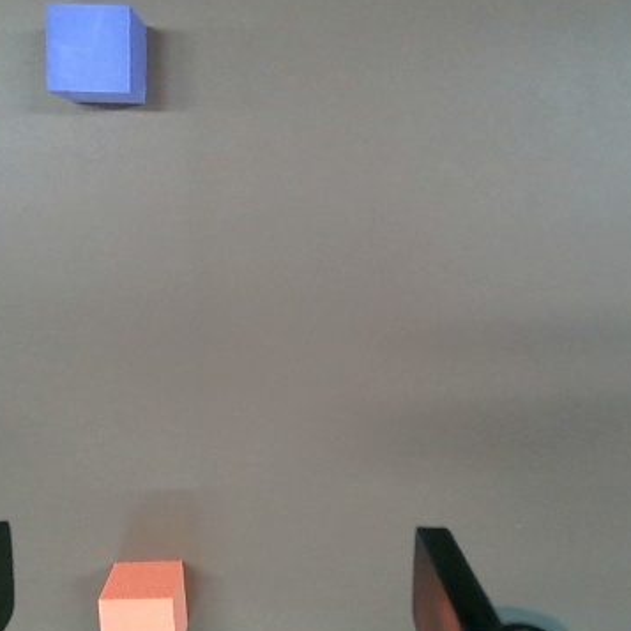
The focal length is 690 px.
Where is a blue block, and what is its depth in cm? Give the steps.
Pixel: (96, 41)
Endpoints: (48, 53), (145, 53)
Apparent size = 145 - 48 = 97 px
Actual size ≈ 7.0 cm
Depth = focal length · actual size / apparent size = 690 · 7.0 / 97 = 49.8 cm
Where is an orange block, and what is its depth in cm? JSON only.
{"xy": [144, 619], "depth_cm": 54.8}
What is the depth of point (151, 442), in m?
0.58
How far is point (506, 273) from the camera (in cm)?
56.1
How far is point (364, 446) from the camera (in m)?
0.58
